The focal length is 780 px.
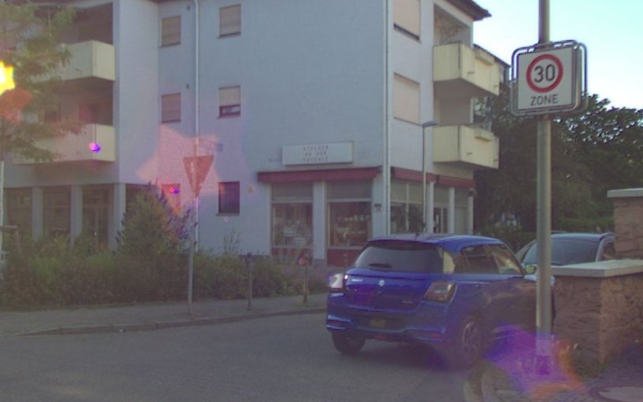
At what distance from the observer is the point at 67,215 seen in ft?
100

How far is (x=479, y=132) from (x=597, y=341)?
2132 cm

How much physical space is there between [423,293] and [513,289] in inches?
69.9

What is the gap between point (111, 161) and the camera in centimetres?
2699

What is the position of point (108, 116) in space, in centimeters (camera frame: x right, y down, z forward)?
(-811, -314, 2944)

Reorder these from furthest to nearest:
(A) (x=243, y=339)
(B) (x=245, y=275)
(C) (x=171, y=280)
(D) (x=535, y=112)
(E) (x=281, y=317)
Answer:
(D) (x=535, y=112), (B) (x=245, y=275), (C) (x=171, y=280), (E) (x=281, y=317), (A) (x=243, y=339)

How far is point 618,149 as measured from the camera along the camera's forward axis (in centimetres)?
4885

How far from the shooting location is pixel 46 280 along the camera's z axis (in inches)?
546

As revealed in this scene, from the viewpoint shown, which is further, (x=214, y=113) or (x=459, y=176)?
(x=459, y=176)

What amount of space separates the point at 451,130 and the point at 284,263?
34.9ft

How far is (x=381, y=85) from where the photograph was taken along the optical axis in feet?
80.0

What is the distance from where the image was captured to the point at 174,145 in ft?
92.6

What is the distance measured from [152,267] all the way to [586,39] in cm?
972

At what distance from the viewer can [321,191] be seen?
25238mm

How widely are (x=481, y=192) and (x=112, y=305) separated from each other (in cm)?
2374

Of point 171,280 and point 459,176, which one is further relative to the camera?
point 459,176

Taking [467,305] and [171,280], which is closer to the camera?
[467,305]

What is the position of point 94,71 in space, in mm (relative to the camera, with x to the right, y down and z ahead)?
(-7702, -4267, 26219)

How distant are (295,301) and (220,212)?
483 inches

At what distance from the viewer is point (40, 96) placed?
17.0 meters

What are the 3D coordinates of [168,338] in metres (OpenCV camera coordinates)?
(-2.00, 1.74, 10.03)

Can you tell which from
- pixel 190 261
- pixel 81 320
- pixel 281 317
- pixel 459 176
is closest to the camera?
pixel 81 320

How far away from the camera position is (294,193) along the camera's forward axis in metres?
25.9
